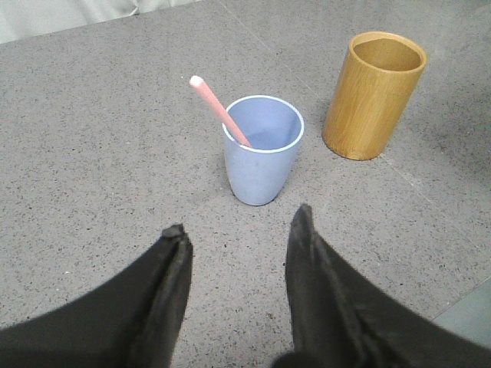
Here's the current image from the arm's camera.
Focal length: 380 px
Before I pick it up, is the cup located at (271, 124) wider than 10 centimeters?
no
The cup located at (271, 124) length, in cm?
11.8 centimeters end to end.
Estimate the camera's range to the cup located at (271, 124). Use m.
0.403 meters, roughly.
